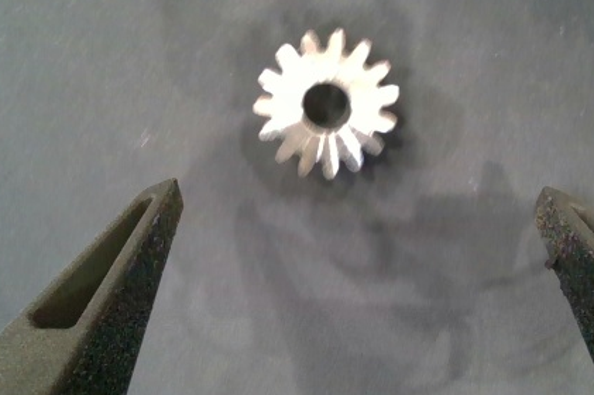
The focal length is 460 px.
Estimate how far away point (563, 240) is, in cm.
11.1
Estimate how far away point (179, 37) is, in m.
0.152
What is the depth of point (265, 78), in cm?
13.6
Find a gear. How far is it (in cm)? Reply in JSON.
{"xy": [328, 99], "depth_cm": 15.5}
